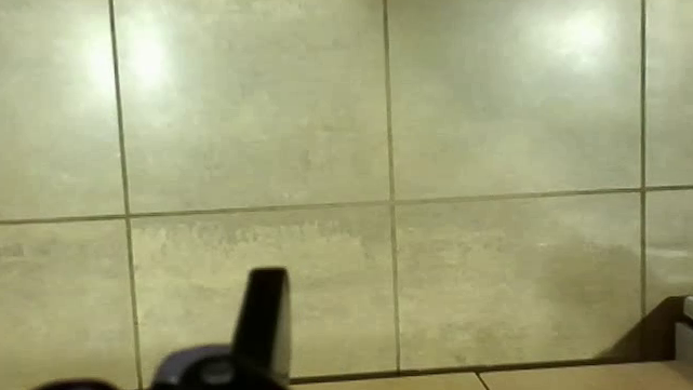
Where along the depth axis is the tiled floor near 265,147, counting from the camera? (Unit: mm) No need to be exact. 1058
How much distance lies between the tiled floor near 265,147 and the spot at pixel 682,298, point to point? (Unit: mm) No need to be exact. 629
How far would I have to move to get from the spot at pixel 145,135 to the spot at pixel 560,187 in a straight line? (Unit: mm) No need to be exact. 566
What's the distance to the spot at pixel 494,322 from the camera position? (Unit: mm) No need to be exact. 1108
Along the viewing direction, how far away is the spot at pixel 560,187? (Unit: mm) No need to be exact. 1097
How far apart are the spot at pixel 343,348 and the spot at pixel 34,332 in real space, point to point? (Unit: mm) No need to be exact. 414
